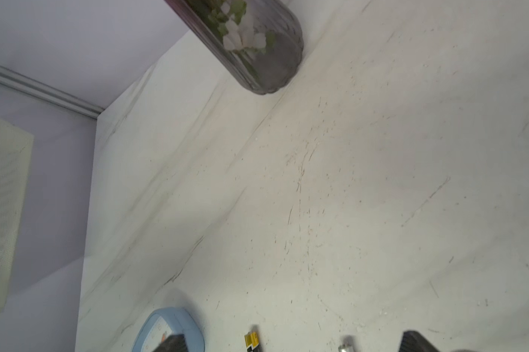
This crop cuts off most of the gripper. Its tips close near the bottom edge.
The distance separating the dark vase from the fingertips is 280mm.
